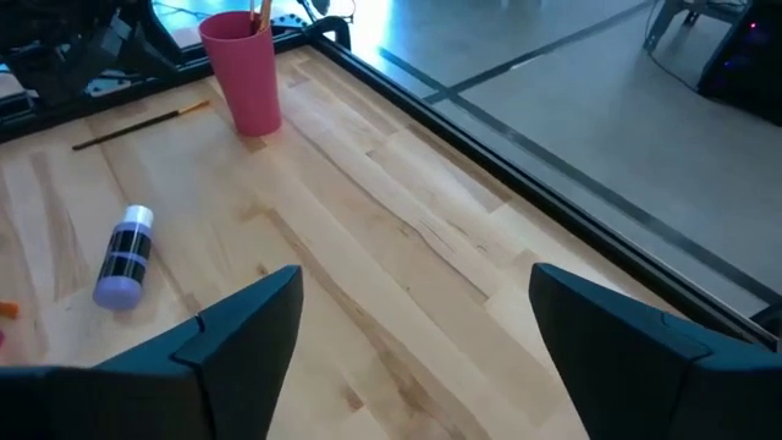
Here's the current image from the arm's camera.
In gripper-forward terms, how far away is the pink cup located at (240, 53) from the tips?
372mm.

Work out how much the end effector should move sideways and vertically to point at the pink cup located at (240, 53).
Correction is 175mm left and 70mm up.

